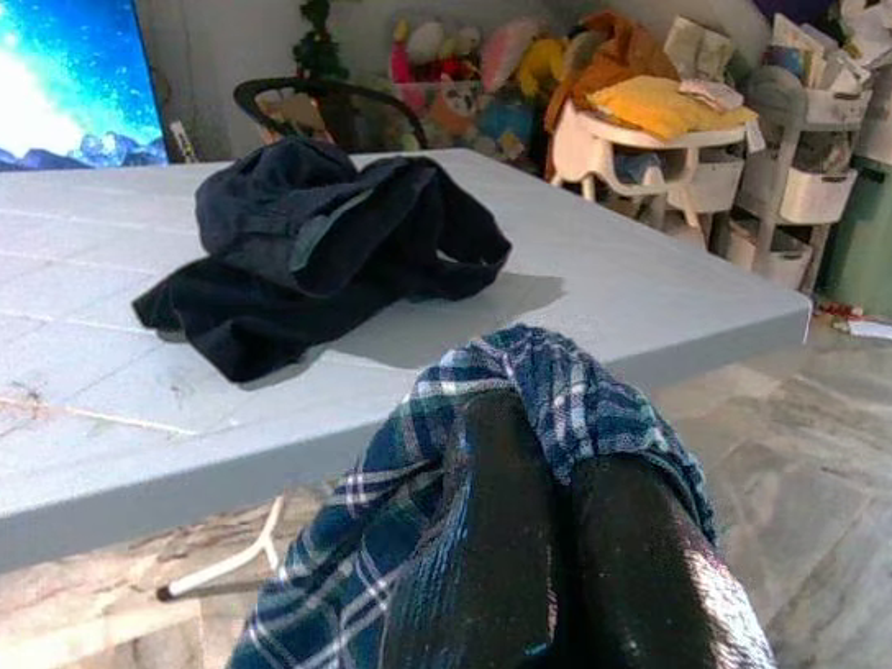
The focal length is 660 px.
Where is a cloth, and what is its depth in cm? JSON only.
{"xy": [317, 241], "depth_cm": 48.2}
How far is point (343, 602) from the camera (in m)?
0.129
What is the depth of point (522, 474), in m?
0.074
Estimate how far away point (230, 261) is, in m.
0.486
